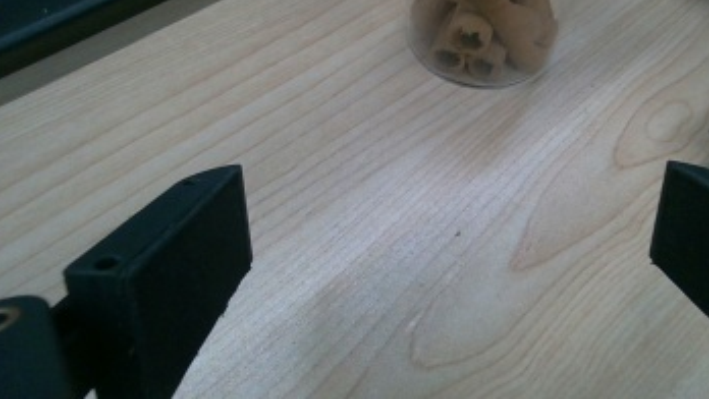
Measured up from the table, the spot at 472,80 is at 0.0 centimetres.
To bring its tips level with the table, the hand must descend 2.8 centimetres.
